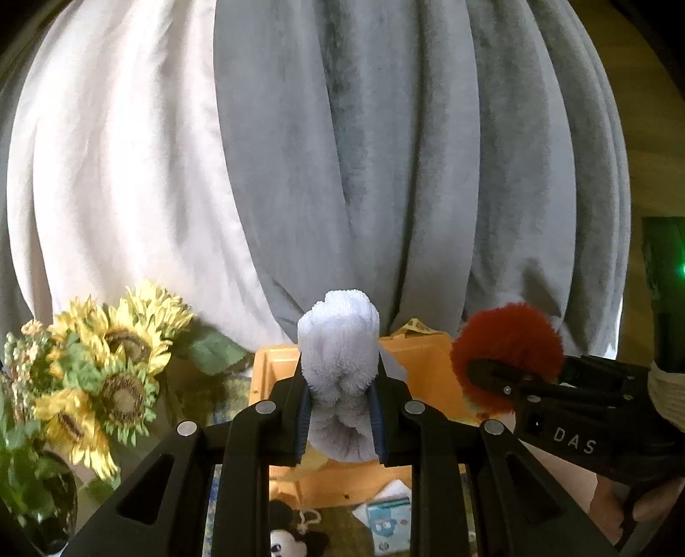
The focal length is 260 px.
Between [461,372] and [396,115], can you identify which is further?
[396,115]

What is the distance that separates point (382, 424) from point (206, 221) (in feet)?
1.163

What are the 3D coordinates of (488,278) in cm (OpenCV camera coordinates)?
(25.9, -2.2, 40.8)

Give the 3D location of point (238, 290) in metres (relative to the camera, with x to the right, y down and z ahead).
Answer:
(-0.155, -0.001, 0.380)

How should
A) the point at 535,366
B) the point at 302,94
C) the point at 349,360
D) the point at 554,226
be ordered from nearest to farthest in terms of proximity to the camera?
the point at 349,360 < the point at 535,366 < the point at 302,94 < the point at 554,226

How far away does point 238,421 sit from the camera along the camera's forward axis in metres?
0.067

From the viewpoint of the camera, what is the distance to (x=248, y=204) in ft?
1.049

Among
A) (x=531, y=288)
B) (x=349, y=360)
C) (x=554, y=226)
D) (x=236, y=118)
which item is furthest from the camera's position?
(x=531, y=288)

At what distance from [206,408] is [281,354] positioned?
0.595ft

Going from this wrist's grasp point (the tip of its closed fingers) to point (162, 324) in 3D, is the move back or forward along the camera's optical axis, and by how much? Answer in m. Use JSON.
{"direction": "forward", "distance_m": 0.107}

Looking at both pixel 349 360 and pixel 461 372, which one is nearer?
pixel 349 360

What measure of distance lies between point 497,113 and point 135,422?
0.583 meters

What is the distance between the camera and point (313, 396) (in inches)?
3.86

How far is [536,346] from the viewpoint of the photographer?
0.126 meters

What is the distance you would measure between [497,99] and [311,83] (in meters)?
0.291

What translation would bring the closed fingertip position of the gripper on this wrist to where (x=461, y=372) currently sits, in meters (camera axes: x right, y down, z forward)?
(0.079, 0.018, 0.021)

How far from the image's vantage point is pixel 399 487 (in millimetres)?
259

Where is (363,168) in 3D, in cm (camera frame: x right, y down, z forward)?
(2.8, -14.5, 28.8)

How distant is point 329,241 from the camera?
0.307m

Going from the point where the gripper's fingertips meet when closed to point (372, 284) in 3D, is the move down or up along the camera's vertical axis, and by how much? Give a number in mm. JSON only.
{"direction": "up", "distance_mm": 44}

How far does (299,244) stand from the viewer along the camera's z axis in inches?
12.22

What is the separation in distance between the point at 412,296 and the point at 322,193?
0.196m

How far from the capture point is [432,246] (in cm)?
33.6

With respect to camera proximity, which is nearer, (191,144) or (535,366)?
(535,366)

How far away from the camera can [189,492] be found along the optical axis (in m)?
0.042

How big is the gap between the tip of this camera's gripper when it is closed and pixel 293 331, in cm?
34.4

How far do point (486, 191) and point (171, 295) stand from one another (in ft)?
1.638
